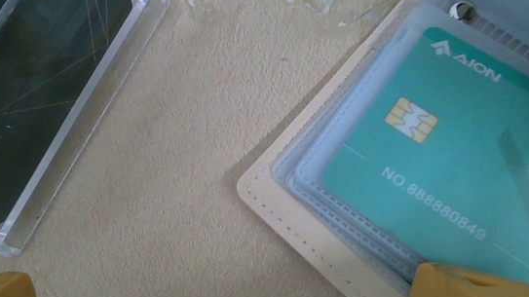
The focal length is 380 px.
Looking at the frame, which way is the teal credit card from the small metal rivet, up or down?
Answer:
down
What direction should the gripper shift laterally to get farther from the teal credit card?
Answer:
left
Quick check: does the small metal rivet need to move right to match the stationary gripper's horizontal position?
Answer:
No
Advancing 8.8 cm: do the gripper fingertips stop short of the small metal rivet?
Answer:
No
